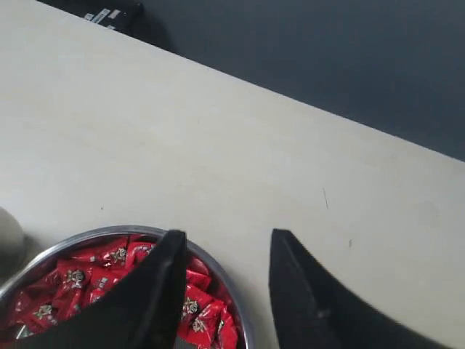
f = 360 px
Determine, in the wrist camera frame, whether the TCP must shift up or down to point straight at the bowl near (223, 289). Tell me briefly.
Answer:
It's down.
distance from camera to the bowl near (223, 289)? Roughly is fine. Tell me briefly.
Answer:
Looks like 13 inches.
